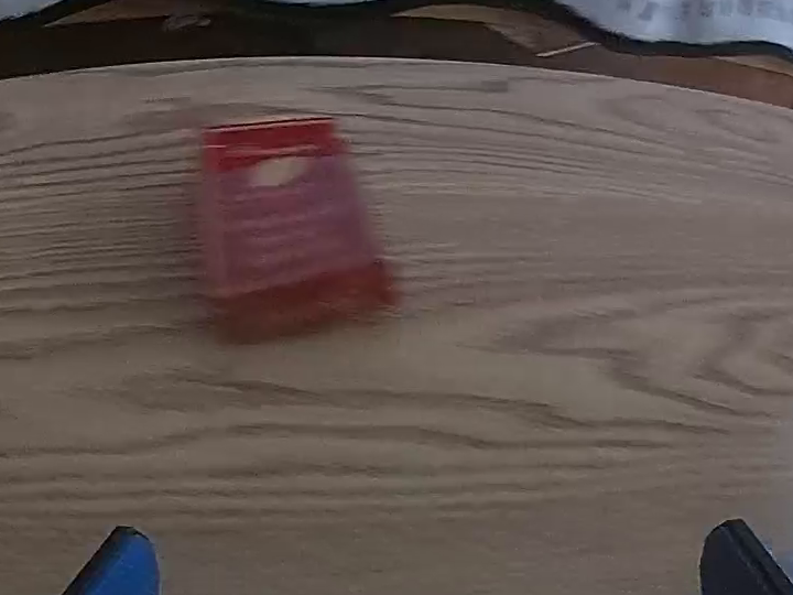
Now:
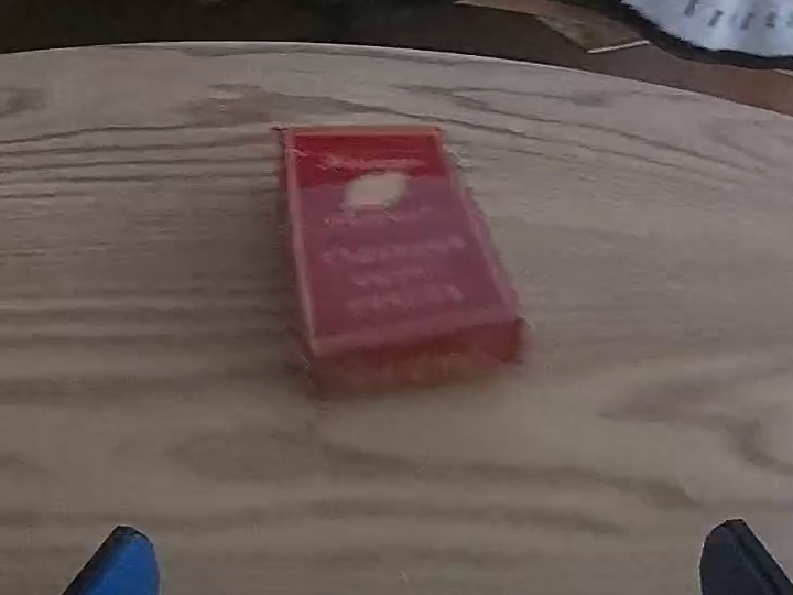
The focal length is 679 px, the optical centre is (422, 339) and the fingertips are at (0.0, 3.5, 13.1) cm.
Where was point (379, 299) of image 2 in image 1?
[272, 255]
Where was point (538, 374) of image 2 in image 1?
[423, 315]
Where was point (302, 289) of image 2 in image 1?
[210, 254]
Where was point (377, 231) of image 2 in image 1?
[274, 203]
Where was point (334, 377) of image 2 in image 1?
[243, 324]
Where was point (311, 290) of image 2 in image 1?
[216, 254]
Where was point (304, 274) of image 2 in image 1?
[212, 242]
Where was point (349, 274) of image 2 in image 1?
[248, 238]
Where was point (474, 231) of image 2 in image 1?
[356, 197]
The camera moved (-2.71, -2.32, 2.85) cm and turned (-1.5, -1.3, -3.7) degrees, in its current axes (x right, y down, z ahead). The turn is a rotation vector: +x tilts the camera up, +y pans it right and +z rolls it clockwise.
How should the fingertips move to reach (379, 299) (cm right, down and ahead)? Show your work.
Match in image 1: (272, 255)
Lens distortion: small
Without the rotation = (272, 255) rotated by (1.5, 1.3, 3.7) degrees = (294, 228)
Disparity in x = 294 − 379 = -85 px
Pixels from centre = 294 − 422 = -128 px
Depth = (focal length × move right − pixels from centre × move ahead) / disparity = (679 × (-2.71) − (-128) × 2.85) / (-85) = (-1840.09 − (-364.8)) / (-85) = -1475.29 / (-85) = 17.4 cm
Right of the camera = (x − centre x) × depth / focal length = (379 − 422) × 17.4 / 679 = -1.1 cm
Down from the camera = (y − centre y) × depth / focal length = (299 − 339) × 17.4 / 679 = -1.0 cm
Offset = (right, down, depth) − fingertips = (-1.1, -1.0, 17.4) − (0.0, 3.5, 13.1) = (-1.1, -4.5, 4.3) cm
If I closed now, would that point be between the fingertips? no
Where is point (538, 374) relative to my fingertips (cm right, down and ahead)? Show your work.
Match in image 1: (423, 315)
Lens distortion: small
Without the rotation = (423, 315) rotated by (1.5, 1.3, 3.7) degrees = (441, 298)
Disparity in x = 441 − 538 = -97 px
Pixels from centre = 441 − 422 = 19 px
Depth = (focal length × move right − pixels from centre × move ahead) / disparity = (679 × (-2.71) − 19 × 2.85) / (-97) = (-1840.09 − 54.15) / (-97) = -1894.24 / (-97) = 19.5 cm
Right of the camera = (x − centre x) × depth / focal length = (538 − 422) × 19.5 / 679 = 3.3 cm
Down from the camera = (y − centre y) × depth / focal length = (374 − 339) × 19.5 / 679 = 1.0 cm
Offset = (right, down, depth) − fingertips = (3.3, 1.0, 19.5) − (0.0, 3.5, 13.1) = (3.3, -2.5, 6.4) cm
If I closed now, would that point be between the fingertips? no
